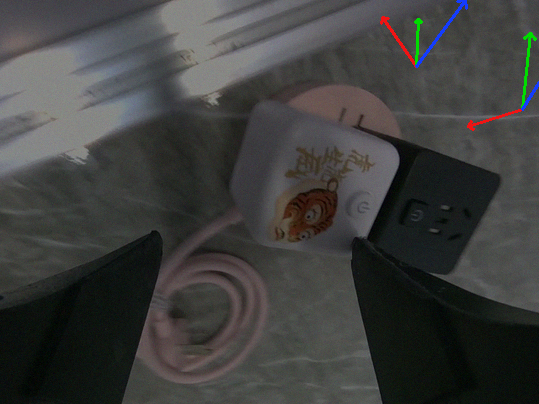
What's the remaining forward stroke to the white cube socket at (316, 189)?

0.8 cm

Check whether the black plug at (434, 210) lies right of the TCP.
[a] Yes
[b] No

a

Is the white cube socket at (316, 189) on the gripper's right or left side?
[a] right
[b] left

a

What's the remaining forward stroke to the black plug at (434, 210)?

1.6 cm

